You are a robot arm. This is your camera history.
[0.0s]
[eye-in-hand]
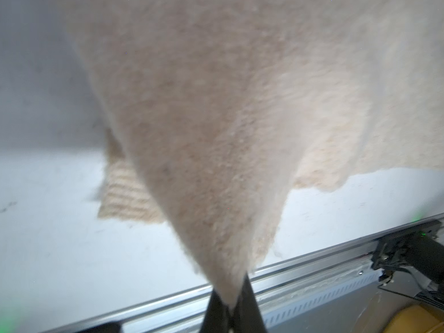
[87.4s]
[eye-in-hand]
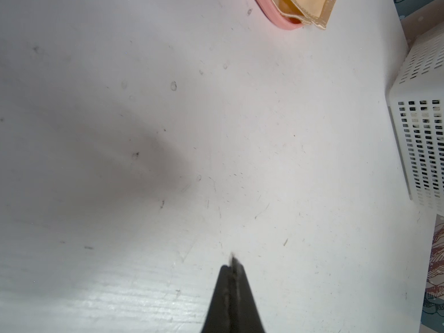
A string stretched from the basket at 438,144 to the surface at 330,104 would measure 22.6cm.
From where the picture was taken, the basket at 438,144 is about 29.0cm away.
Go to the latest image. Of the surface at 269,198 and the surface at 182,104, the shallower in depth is the surface at 182,104.
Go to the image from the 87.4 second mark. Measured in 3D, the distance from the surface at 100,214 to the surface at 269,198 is 13.0cm.
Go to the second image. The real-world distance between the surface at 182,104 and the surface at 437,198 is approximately 50.4cm.
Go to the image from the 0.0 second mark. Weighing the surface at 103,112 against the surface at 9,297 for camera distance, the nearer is the surface at 103,112.
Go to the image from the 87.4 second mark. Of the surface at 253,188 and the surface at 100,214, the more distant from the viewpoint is the surface at 253,188.
